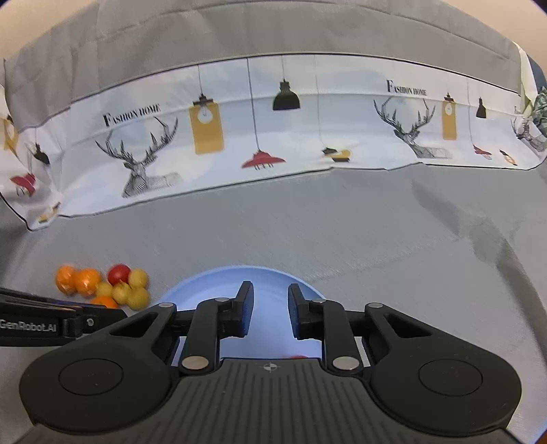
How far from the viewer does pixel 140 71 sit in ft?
1.264

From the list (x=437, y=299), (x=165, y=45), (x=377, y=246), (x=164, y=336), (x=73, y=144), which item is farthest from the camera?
(x=73, y=144)

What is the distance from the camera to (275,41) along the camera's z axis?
40.4cm

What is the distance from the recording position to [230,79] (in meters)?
0.436

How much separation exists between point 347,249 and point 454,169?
37.0 cm

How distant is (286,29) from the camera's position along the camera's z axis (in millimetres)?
390

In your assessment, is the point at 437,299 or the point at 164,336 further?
the point at 437,299

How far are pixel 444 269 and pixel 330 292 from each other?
0.530 feet

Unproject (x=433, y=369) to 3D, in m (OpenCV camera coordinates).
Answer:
(0.041, 0.035, 0.048)

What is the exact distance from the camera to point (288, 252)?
31.4 cm

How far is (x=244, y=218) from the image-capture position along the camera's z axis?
0.359 metres

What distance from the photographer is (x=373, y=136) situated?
1.714 ft

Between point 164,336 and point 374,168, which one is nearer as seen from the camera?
point 164,336

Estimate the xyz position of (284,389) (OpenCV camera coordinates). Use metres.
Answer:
(0.003, 0.036, 0.049)

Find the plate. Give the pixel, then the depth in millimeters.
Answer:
(219, 280), 265 millimeters

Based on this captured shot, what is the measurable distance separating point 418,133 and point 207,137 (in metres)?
0.502

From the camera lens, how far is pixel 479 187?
1.311 feet

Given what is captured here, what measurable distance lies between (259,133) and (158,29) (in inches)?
12.30
